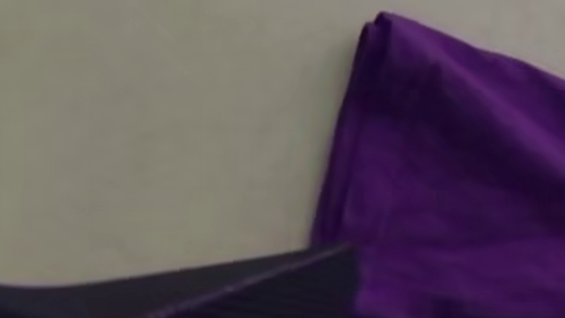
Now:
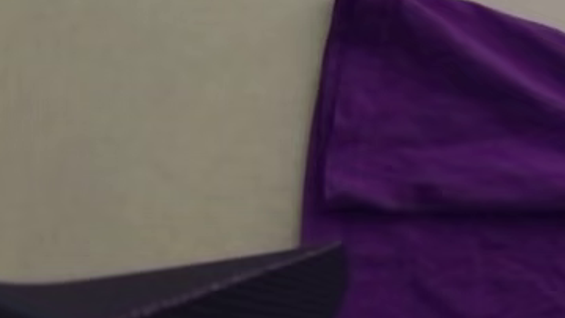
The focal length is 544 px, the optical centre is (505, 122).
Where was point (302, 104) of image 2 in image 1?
[306, 184]
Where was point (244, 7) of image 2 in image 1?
[242, 50]
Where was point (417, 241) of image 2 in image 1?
out of view
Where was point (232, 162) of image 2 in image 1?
[217, 253]
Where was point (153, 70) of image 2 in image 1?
[128, 126]
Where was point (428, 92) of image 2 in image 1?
[460, 180]
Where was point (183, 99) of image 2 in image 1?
[162, 169]
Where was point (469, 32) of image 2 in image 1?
[517, 104]
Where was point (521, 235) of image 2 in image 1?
out of view
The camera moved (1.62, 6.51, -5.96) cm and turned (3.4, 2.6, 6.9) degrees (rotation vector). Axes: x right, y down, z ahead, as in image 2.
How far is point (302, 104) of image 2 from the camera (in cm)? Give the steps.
In image 1: (306, 184)
Lens distortion: too large to triangulate
Estimated depth ≈ 29.4 cm
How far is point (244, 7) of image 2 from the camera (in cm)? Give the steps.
In image 1: (242, 50)
Lens distortion: too large to triangulate
Estimated depth ≈ 29.8 cm
